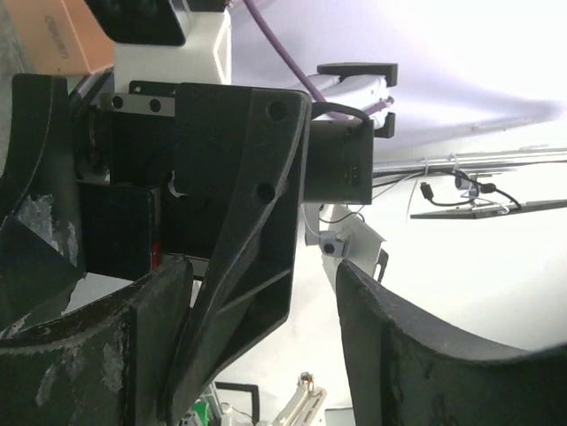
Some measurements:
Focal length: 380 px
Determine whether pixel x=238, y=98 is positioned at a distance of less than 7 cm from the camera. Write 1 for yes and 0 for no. 0
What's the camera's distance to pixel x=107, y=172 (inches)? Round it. 8 in or so.
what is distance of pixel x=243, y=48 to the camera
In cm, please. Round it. Approximately 61 cm.
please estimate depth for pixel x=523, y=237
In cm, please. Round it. Depth: 110 cm.
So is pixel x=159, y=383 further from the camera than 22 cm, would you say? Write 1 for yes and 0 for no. 0
